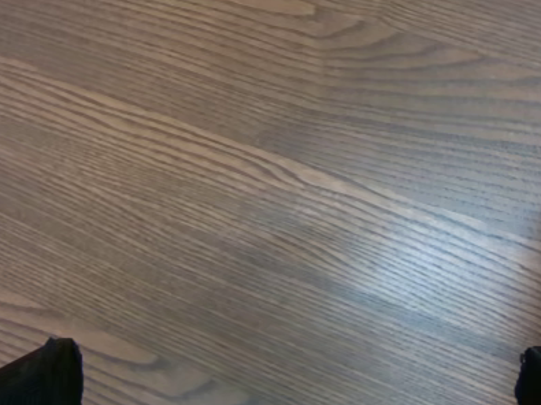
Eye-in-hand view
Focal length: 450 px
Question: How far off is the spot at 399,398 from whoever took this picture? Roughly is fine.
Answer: 11 in

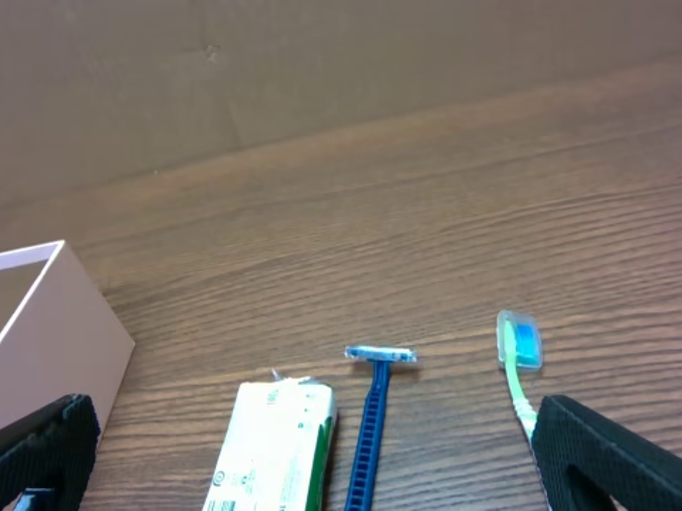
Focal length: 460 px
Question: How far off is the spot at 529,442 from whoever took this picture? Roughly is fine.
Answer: 10 in

